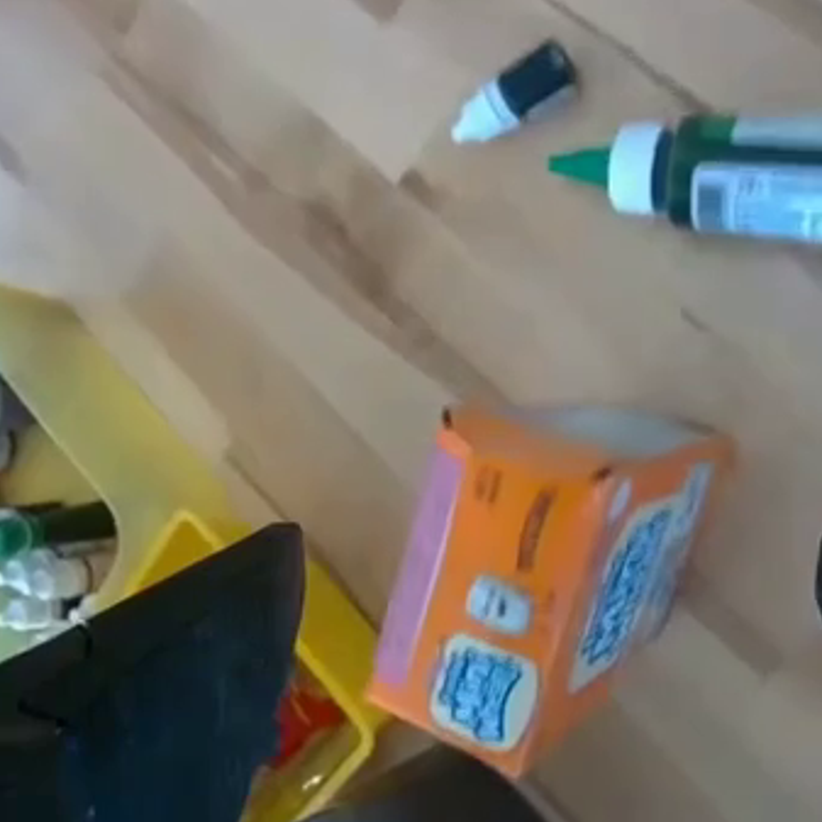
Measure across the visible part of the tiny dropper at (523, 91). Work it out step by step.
True span ≈ 5.0 cm
Opposite edges: (452, 137), (571, 61)
Span in pixels = sqrt((571 - 452)^2 + (137 - 61)^2) = 141 px
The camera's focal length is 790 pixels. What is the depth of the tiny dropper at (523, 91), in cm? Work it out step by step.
Depth = focal length * true span / span in pixels = 790 * 5.0 / 141 = 28.0 cm
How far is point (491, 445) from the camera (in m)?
0.163
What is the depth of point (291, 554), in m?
0.101
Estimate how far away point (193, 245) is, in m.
0.359
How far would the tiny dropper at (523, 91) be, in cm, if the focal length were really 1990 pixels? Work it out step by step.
Depth = focal length * true span / span in pixels = 1990 * 5.0 / 141 = 70.6 cm
